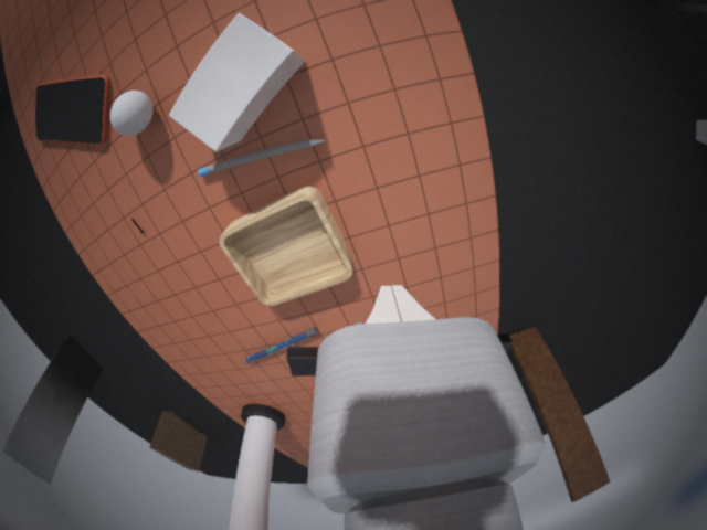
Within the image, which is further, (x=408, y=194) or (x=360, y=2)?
(x=408, y=194)

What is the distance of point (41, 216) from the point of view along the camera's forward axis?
0.966 m

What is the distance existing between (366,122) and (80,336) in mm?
2907

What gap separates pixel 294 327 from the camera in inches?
13.46

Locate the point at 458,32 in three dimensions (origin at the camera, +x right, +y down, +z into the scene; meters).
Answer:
(0.088, -0.193, 0.164)

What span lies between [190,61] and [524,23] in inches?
45.44

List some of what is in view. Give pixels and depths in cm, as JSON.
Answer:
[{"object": "ball", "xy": [132, 113], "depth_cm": 15.8}, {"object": "box", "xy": [234, 84], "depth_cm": 14.6}, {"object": "phone", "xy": [84, 117], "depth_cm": 17.0}, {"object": "tray", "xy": [288, 247], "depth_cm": 27.5}, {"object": "pencil", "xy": [282, 345], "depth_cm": 34.9}, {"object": "pen", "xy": [259, 156], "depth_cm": 21.8}]

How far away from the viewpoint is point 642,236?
1125 mm

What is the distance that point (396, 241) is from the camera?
0.276 meters

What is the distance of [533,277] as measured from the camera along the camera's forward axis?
1.274 metres

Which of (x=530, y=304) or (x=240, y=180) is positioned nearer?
(x=240, y=180)

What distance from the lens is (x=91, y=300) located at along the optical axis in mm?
1343

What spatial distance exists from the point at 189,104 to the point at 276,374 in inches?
14.97

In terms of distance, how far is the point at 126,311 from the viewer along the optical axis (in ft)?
1.092

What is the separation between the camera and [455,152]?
0.226m

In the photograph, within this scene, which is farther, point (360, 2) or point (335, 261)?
point (335, 261)

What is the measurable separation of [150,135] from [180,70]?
0.071 meters

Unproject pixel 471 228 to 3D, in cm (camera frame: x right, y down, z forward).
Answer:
(12.0, -3.8, 26.8)
